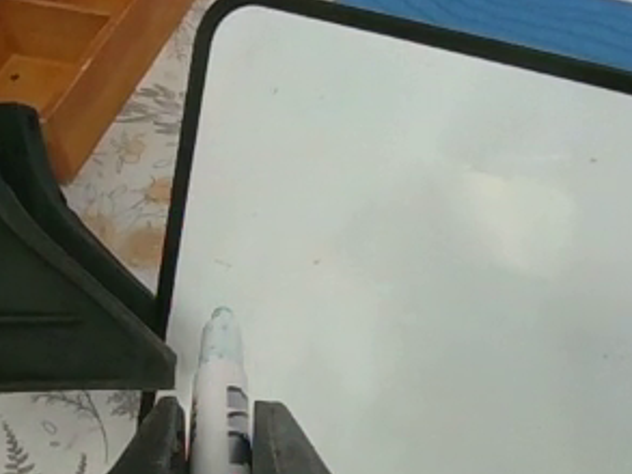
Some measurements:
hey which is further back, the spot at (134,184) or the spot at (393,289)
spot at (134,184)

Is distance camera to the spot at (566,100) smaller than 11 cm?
No

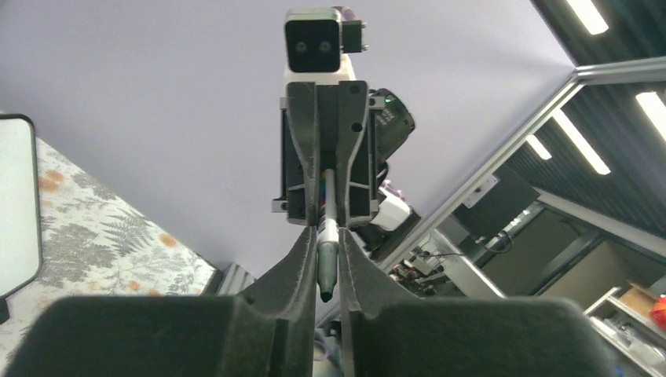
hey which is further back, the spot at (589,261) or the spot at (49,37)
spot at (589,261)

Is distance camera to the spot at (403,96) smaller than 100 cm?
Yes

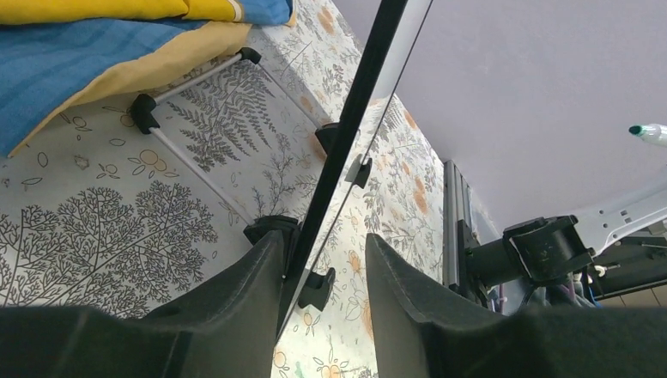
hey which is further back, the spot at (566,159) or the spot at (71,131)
spot at (566,159)

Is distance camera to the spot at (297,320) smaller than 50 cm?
Yes

